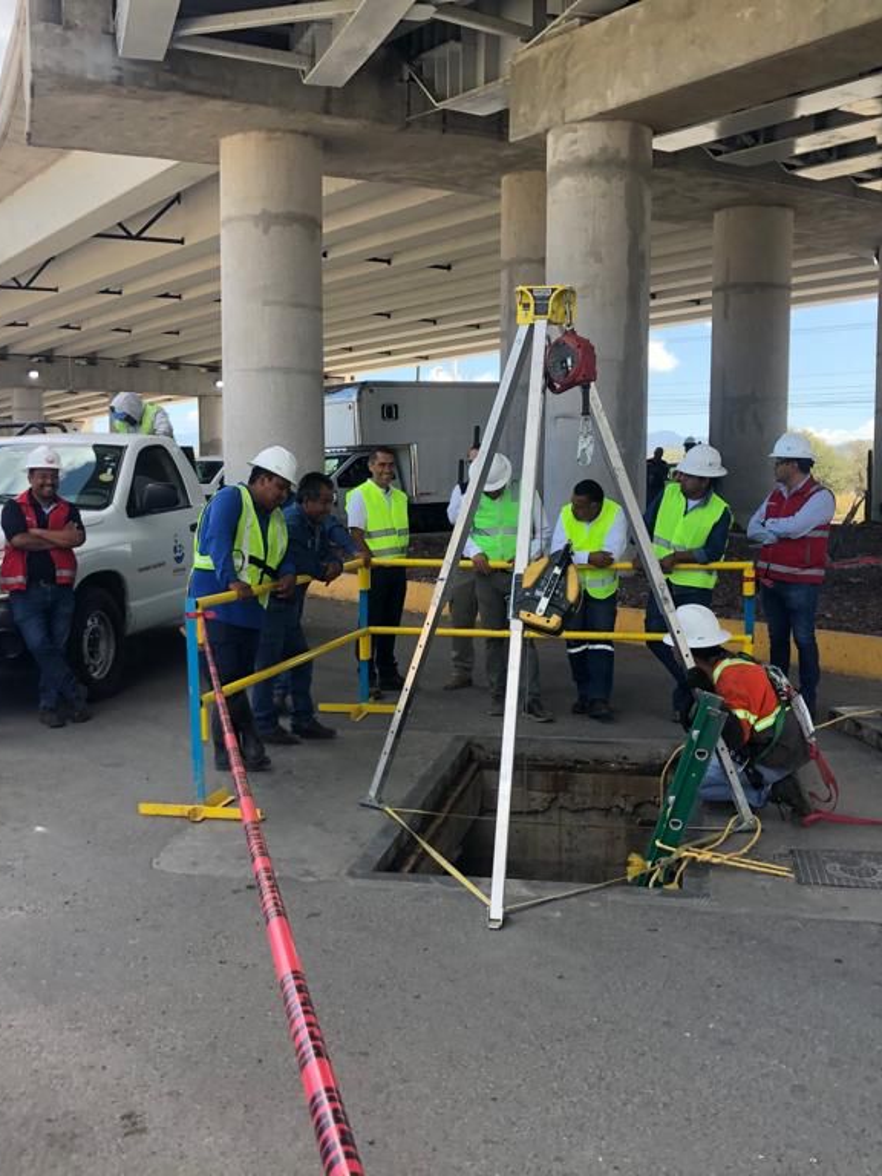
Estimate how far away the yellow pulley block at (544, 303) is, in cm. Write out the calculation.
Edges: (515, 305), (575, 305)
Real span ≈ 28.0 cm
Span in pixels = 575 − 515 = 60 px
Focal length ≈ 1110 px
Distance from the camera = focal length × real span ÷ span in pixels = 1110 × 28.0 ÷ 60 = 518.0 cm
